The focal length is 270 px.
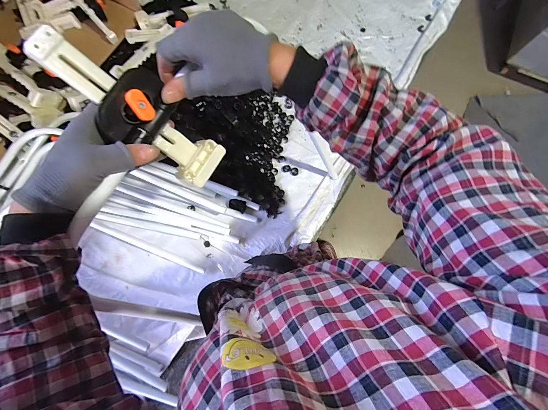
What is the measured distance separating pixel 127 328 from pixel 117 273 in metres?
0.123

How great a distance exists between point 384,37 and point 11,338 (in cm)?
99.2

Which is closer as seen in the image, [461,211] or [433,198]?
[461,211]

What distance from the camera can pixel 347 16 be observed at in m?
0.814

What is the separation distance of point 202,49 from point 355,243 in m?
1.246

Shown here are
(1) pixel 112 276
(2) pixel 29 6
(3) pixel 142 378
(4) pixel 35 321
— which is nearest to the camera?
(4) pixel 35 321

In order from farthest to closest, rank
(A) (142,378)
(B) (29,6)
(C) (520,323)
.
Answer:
(B) (29,6), (A) (142,378), (C) (520,323)

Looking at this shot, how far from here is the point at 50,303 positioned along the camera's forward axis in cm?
22.5

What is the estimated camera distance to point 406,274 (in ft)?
0.700

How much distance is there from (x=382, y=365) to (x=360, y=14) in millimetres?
958

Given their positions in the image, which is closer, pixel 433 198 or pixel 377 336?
pixel 377 336

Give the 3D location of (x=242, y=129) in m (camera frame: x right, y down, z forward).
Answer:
(-0.081, -0.196, 0.699)

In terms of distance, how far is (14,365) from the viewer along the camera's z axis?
205 mm

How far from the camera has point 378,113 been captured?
0.275 metres

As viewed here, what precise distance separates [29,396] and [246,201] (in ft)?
1.635

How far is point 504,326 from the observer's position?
154mm

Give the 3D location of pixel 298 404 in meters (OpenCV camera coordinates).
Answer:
(0.013, 0.105, 0.142)

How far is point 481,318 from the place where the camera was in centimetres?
16.2

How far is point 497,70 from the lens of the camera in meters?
1.579

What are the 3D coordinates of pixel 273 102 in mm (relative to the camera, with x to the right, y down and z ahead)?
(-2, -276, 727)

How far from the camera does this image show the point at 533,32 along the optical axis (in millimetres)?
1357

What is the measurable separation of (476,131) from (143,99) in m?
0.326

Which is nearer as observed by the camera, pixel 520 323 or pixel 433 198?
pixel 520 323
